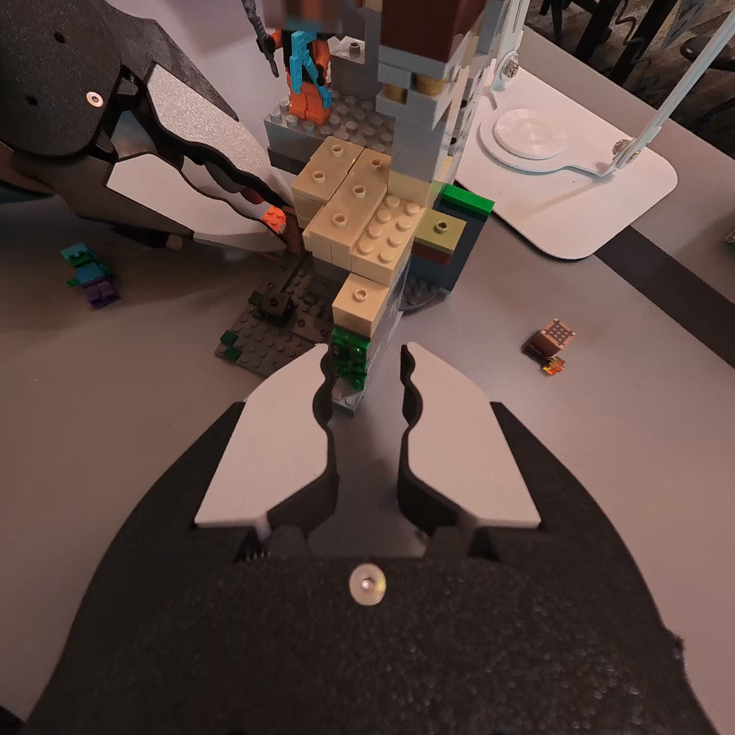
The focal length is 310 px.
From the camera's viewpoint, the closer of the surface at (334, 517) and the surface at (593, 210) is the surface at (334, 517).
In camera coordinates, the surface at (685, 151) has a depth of 11.0 in.
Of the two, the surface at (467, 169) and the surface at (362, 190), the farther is the surface at (467, 169).
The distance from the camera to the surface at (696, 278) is 9.0 in.
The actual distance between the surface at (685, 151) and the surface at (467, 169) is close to 8.2 in.
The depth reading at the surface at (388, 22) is 2.7 in.
